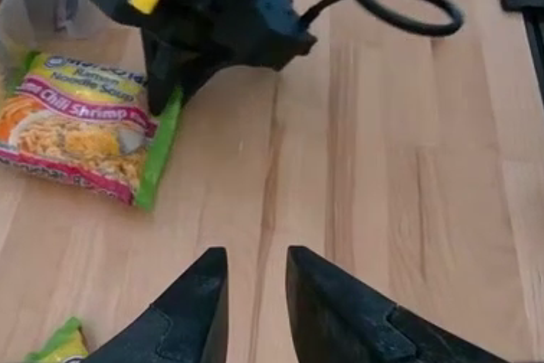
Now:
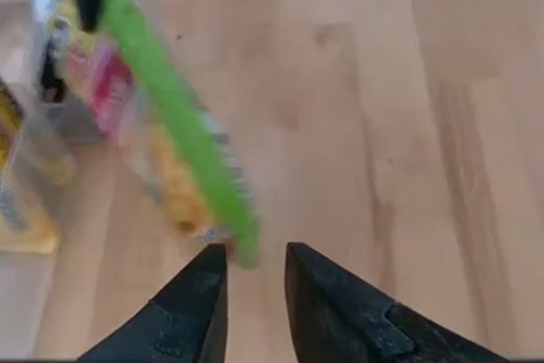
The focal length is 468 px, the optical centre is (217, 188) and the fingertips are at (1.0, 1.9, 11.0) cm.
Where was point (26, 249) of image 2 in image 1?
out of view
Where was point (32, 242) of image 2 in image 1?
out of view
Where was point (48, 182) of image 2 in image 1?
[9, 61]
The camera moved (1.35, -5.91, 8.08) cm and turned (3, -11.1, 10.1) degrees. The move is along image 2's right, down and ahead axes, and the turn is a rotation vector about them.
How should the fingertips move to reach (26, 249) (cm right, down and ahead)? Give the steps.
In image 1: out of view, so can't triangulate
Depth by eye ~ 32.9 cm
Right of the camera = (x - centre x) * depth / focal length = (26 - 217) * 32.9 / 468 = -13.4 cm
Down from the camera = (y - centre y) * depth / focal length = (249 - 188) * 32.9 / 468 = 4.3 cm
From the fingertips = (right, down, depth) - fingertips = (-13.4, 4.3, 32.9) - (1.0, 1.9, 11.0) = (-14.4, 2.4, 21.9) cm
Would closing now pinch that exact spot? no
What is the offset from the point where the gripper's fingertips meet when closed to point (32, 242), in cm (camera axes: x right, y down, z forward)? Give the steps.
In image 1: out of view, so can't triangulate
Depth by eye ~ 33.3 cm
Right of the camera = (x - centre x) * depth / focal length = (32 - 217) * 33.3 / 468 = -13.2 cm
Down from the camera = (y - centre y) * depth / focal length = (242 - 188) * 33.3 / 468 = 3.8 cm
From the fingertips = (right, down, depth) - fingertips = (-13.2, 3.8, 33.3) - (1.0, 1.9, 11.0) = (-14.2, 1.9, 22.3) cm
Would closing now pinch that exact spot? no
